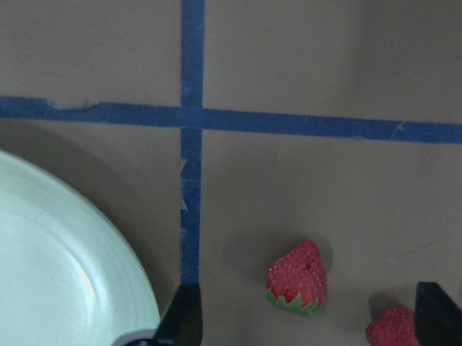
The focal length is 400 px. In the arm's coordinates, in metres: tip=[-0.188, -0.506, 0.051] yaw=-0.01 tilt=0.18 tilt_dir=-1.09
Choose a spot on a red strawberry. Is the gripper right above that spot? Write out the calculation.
Red strawberry: pixel (295, 278)
Going straight down, the gripper lands at: (296, 248)
Error right in the picture ≈ -0.002 m
Error up in the picture ≈ -0.009 m
Picture right, in the arm's axes = (cos(yaw), sin(yaw)) = (cos(-0.01), sin(-0.01)) = (1.000, -0.010)
Picture up, in the arm's axes = (-sin(yaw), cos(yaw)) = (0.010, 1.000)
Move = error right · picture right + error up · picture up = -0.002 · (1.000, -0.010) + (-0.009) · (0.010, 1.000) = (-0.002, -0.009) m
Target = tip + move = (-0.188, -0.506) + (-0.002, -0.009) = (-0.190, -0.515) m
Distance to move = √((-0.002)² + (-0.009)²) = 0.009 m
Lined up (within 0.02 m)? 0.009 < 0.02, so yes
